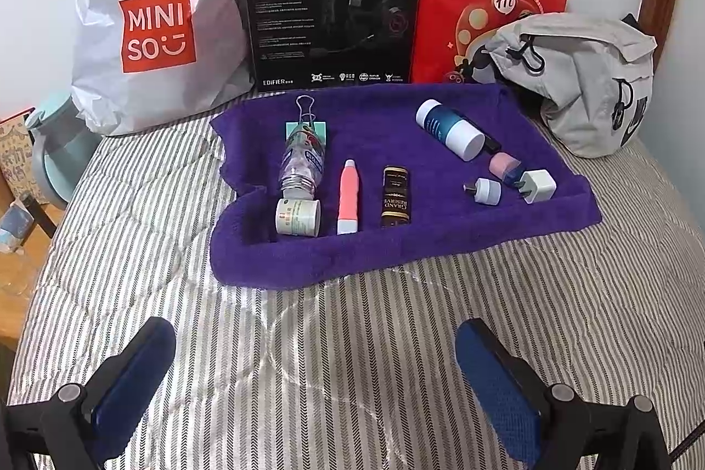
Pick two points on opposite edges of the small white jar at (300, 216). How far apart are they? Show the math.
True size ≈ 3.4 cm
Edges: (275, 215), (320, 218)
Size in the image = √((320 − 275)² + (218 − 215)²) = 45 px
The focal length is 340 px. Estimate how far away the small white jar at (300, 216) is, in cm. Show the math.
Distance = focal length × true size / size in the image = 340 × 3.4 / 45 = 25.7 cm
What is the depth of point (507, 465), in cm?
15.2
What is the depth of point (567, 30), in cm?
25.0
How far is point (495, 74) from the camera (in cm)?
38.5
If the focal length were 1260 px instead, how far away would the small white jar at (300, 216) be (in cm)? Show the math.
Distance = focal length × true size / size in the image = 1260 × 3.4 / 45 = 95.2 cm
